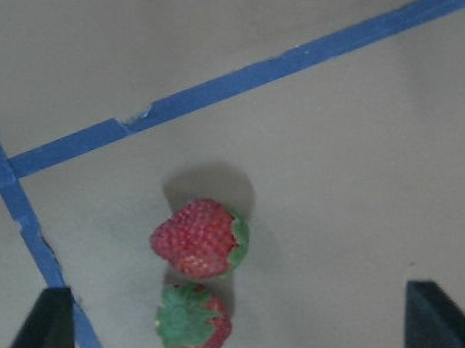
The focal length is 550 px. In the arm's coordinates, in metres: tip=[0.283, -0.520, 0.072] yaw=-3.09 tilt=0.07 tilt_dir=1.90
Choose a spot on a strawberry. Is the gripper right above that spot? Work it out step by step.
Strawberry: at (204, 238)
Going straight down, the gripper lands at: (224, 224)
Error right in the image ≈ -0.008 m
Error up in the image ≈ -0.004 m
Image right, in the arm's axes = (cos(yaw), sin(yaw)) = (cos(-3.09), sin(-3.09)) = (-0.999, -0.052)
Image up, in the arm's axes = (-sin(yaw), cos(yaw)) = (0.052, -0.999)
Move = error right × image right + error up × image up = -0.008 × (-0.999, -0.052) + (-0.004) × (0.052, -0.999) = (0.008, 0.004) m
Target = tip + move = (0.283, -0.520) + (0.008, 0.004) = (0.291, -0.516) m
Length of the move = √(0.008² + 0.004²) = 0.009 m
Lined up (within 0.02 m)? 0.009 < 0.02, so yes
